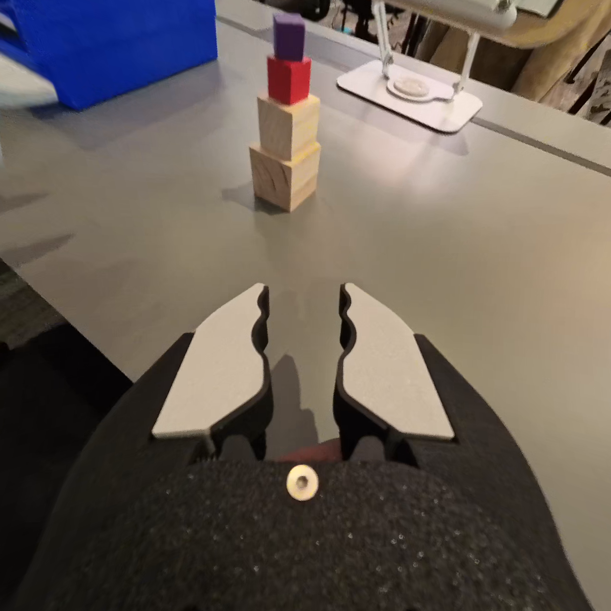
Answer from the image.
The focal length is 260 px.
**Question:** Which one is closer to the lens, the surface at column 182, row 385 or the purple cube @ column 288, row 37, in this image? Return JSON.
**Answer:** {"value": "surface at column 182, row 385"}

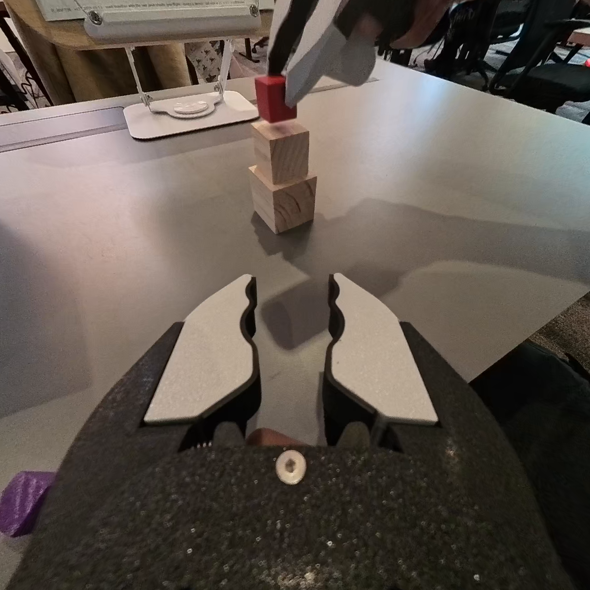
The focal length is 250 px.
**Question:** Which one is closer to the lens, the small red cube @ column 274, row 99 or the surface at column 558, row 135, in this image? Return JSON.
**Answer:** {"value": "small red cube @ column 274, row 99"}

